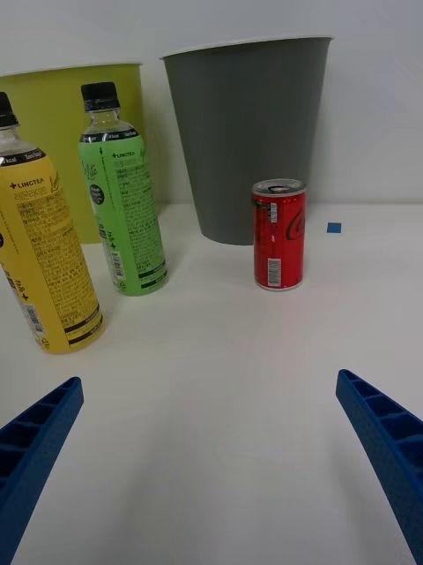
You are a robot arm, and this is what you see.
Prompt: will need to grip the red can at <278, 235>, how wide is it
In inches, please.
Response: About 2in across.

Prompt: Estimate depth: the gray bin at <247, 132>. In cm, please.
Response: I'd say 39cm.

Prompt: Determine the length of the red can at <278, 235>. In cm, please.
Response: around 11cm

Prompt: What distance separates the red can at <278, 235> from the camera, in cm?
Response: About 33cm from the camera.

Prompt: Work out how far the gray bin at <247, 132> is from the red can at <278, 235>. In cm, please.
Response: Best guess: 14cm.

